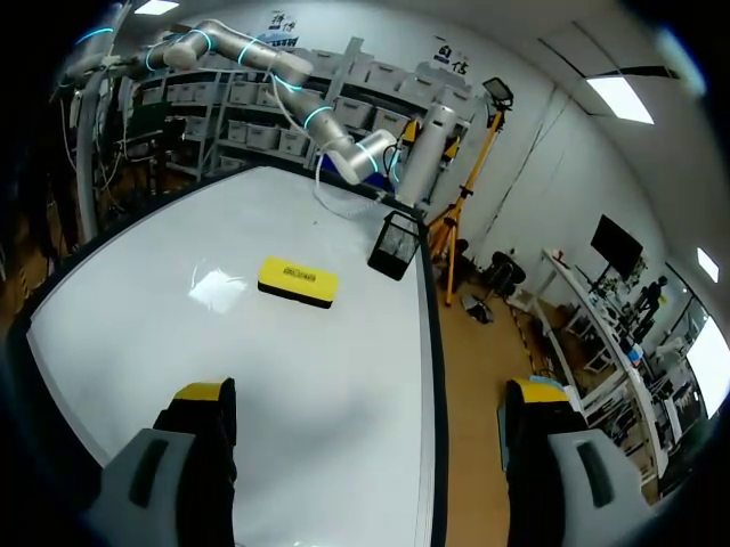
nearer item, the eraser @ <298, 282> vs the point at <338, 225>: The eraser @ <298, 282>
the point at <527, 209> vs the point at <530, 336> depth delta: 1 foot
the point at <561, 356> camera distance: 5 feet
